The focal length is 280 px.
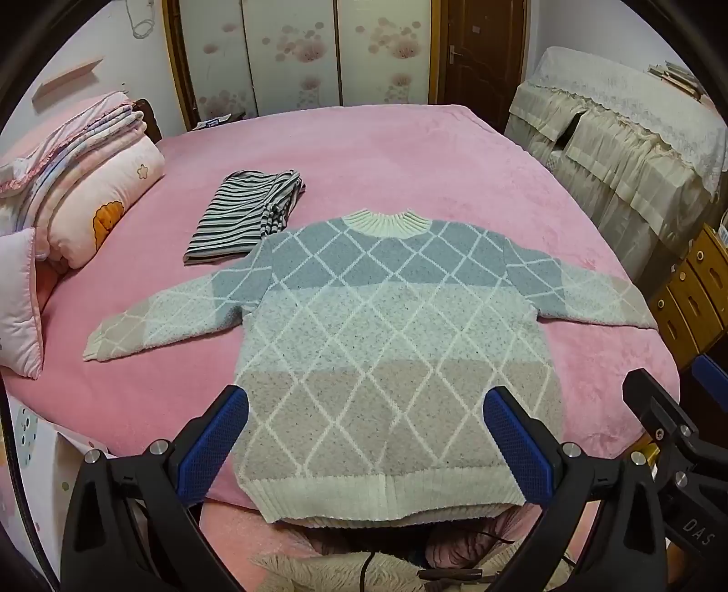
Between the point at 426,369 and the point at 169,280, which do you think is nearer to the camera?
the point at 426,369

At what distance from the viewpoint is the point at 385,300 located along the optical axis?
40.2cm

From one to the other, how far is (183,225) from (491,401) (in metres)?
0.75

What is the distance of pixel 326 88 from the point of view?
1666mm

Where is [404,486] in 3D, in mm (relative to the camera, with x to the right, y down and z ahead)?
(47, 197, 266)

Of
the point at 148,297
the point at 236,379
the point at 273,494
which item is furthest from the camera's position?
the point at 148,297

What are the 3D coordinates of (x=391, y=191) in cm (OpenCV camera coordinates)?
(6.7, -27.2, 60.7)

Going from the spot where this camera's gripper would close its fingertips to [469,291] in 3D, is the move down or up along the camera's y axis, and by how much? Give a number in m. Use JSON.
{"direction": "up", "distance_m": 0.063}

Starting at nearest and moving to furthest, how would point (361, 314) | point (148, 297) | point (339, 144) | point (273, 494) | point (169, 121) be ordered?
point (273, 494) → point (361, 314) → point (148, 297) → point (339, 144) → point (169, 121)

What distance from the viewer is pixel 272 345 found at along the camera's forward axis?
0.36m

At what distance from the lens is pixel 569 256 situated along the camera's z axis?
0.46 meters

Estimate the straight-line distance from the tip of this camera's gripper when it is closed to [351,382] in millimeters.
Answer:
208

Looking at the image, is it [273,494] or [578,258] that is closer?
[273,494]

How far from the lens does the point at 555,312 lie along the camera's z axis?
379 millimetres

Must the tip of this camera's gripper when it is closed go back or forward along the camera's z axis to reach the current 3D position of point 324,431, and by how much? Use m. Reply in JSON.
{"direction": "forward", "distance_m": 0.168}

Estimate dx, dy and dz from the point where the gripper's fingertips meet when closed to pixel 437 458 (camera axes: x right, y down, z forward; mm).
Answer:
(84, 132, 143)

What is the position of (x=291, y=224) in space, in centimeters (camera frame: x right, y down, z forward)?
(-14.8, -17.5, 55.0)

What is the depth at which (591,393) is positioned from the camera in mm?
296

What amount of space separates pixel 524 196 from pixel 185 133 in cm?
195.0

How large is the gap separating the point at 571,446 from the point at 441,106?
170.9 cm

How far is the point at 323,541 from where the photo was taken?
36.2 cm

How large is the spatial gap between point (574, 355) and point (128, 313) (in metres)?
0.79

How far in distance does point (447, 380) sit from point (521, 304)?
0.18 m

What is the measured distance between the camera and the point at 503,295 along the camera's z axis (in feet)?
1.31

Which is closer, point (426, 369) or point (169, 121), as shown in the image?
point (426, 369)

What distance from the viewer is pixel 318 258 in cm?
46.2

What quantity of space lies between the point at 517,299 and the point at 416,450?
0.28m
